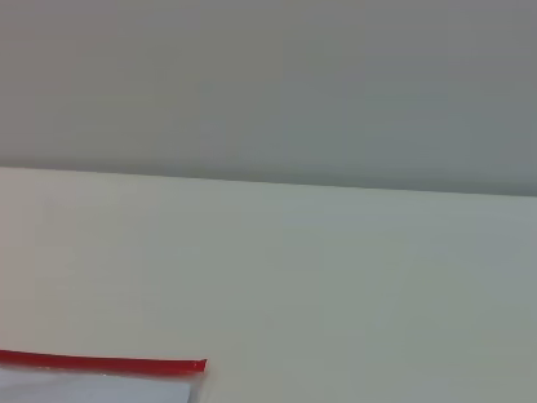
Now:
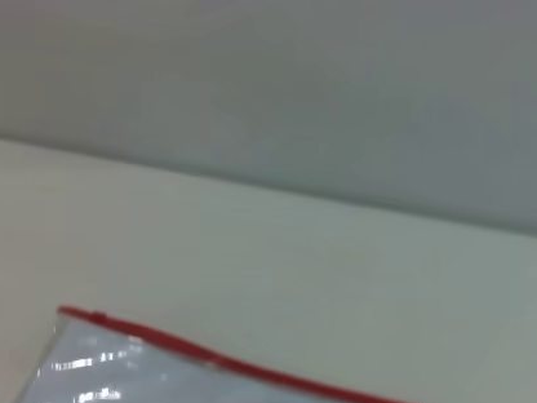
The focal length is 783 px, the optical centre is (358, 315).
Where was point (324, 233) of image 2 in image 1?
[69, 206]
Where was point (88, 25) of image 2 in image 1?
out of view
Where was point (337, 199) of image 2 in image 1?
[85, 177]
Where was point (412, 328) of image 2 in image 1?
[183, 287]
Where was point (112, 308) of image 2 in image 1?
out of view
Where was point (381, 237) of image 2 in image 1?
[139, 203]
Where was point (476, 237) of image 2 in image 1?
[248, 194]
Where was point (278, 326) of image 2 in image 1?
[14, 304]
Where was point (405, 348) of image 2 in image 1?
[177, 307]
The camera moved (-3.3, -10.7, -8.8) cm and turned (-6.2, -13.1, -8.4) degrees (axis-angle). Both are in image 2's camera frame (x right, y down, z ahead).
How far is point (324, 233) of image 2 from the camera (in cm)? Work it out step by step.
In image 1: (69, 206)
Lens distortion: small
Without the rotation = (69, 206) rotated by (6.2, 13.1, 8.4) degrees = (279, 99)
Shift in y = 99 − 233 = -134 px
Pixels from centre = 99 − 315 = -216 px
Depth = (focal length × move down − pixels from centre × move ahead) ÷ shift = (783 × (-10.7) − (-216) × (-8.8)) ÷ (-134) = (-8378.1 − 1900.8) ÷ (-134) = -10278.9 ÷ (-134) = 76.7 cm
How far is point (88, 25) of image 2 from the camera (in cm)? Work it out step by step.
In image 1: out of view, so can't triangulate
Depth ≈ 74.1 cm
